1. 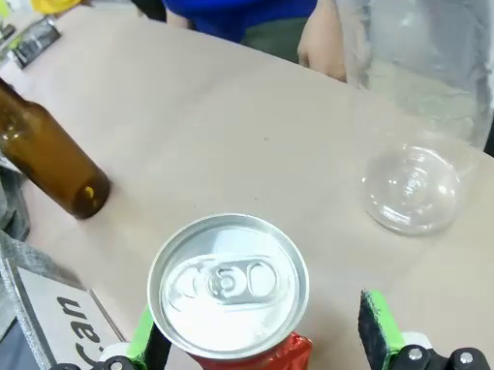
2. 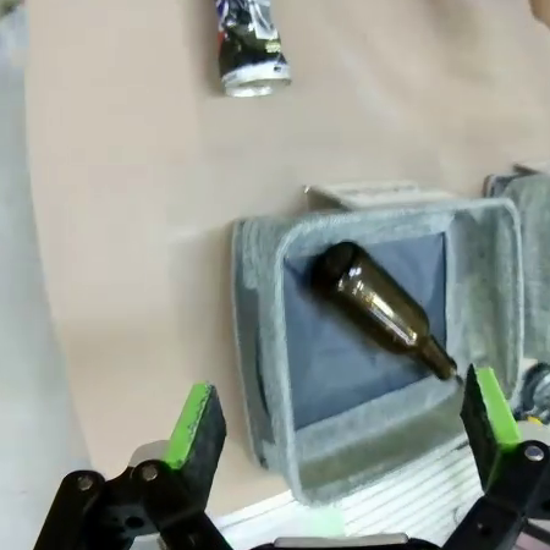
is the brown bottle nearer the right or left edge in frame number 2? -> right
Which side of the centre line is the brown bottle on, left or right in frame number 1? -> left
